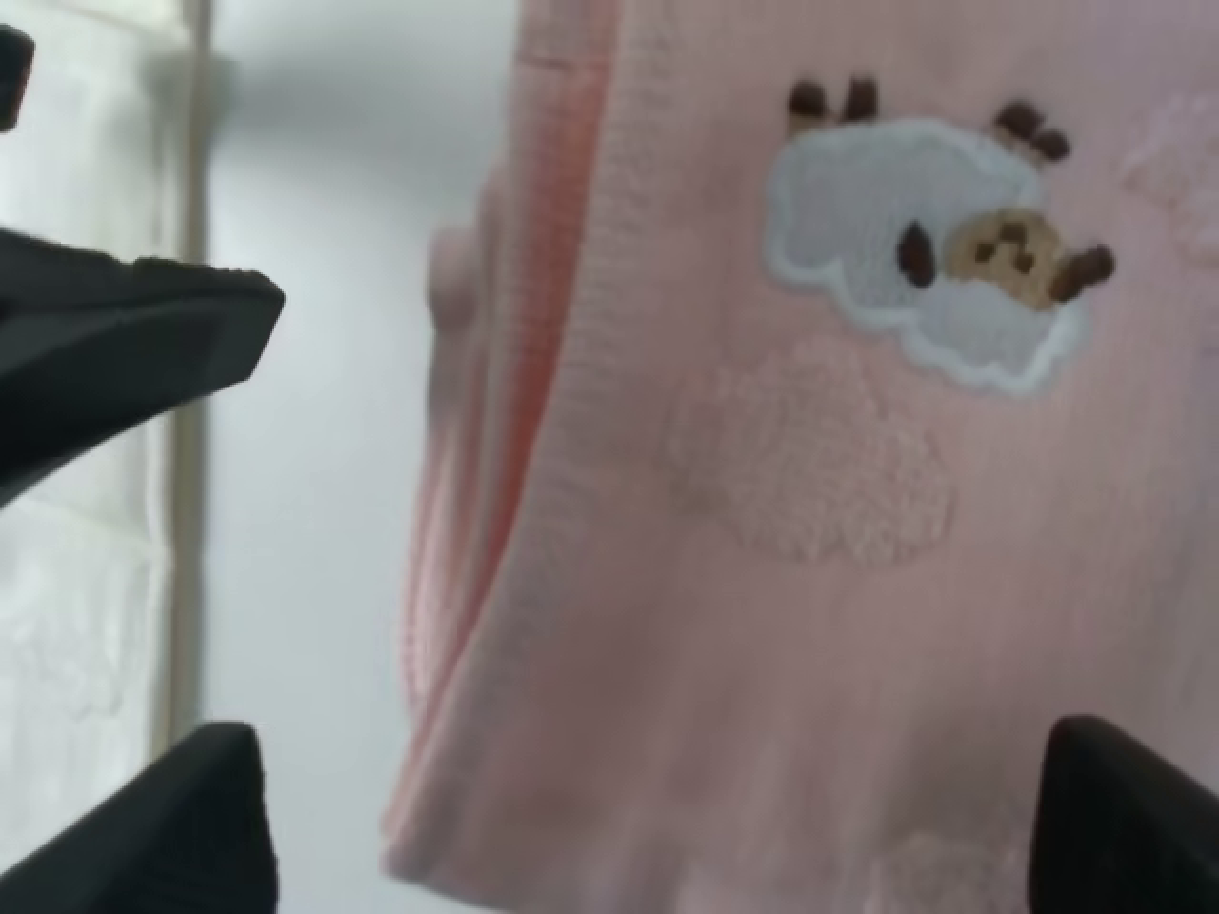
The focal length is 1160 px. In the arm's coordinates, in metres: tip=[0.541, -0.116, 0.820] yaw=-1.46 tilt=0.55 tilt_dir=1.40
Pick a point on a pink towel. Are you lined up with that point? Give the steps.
Pink towel: at (827, 452)
Where the gripper would land: (771, 629)
Offset right in the picture ≈ 0.006 m
Offset up in the picture ≈ 0.024 m
Picture right, in the arm's axes = (cos(yaw), sin(yaw)) = (cos(-1.46), sin(-1.46)) = (0.111, -0.994)
Picture up, in the arm's axes = (-sin(yaw), cos(yaw)) = (0.994, 0.111)
Move = offset right · picture right + offset up · picture up = 0.006 · (0.111, -0.994) + 0.024 · (0.994, 0.111) = (0.025, -0.003) m
Goal = tip + move = (0.541, -0.116) + (0.025, -0.003) = (0.566, -0.119) m
Length of the move = √(0.025² + (-0.003)²) = 0.025 m
Lined up (within 0.02 m)? 0.025 ≥ 0.02, so no
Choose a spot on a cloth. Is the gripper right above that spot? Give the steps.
Cloth: at (96, 162)
Where the gripper would land: (771, 629)
Offset right in the picture ≈ -0.172 m
Offset up in the picture ≈ 0.057 m
Picture right, in the arm's axes = (cos(yaw), sin(yaw)) = (cos(-1.46), sin(-1.46)) = (0.111, -0.994)
Picture up, in the arm's axes = (-sin(yaw), cos(yaw)) = (0.994, 0.111)
Move = offset right · picture right + offset up · picture up = -0.172 · (0.111, -0.994) + 0.057 · (0.994, 0.111) = (0.038, 0.177) m
Goal = tip + move = (0.541, -0.116) + (0.038, 0.177) = (0.579, 0.061) m
Length of the move = √(0.038² + 0.177²) = 0.181 m
Lined up (within 0.02 m)? 0.181 ≥ 0.02, so no
